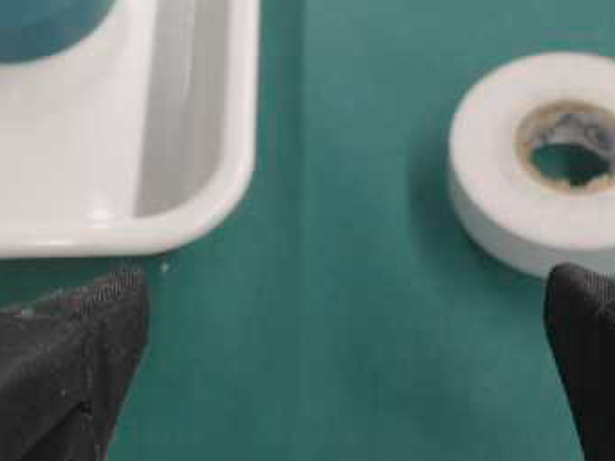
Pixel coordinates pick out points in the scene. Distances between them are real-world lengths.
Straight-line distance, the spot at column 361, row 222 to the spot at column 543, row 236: 2.3 inches.
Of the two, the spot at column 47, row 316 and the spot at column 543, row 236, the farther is the spot at column 543, row 236.
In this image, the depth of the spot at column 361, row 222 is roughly 14.3 inches.
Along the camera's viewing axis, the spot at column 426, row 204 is 14.5 inches out.
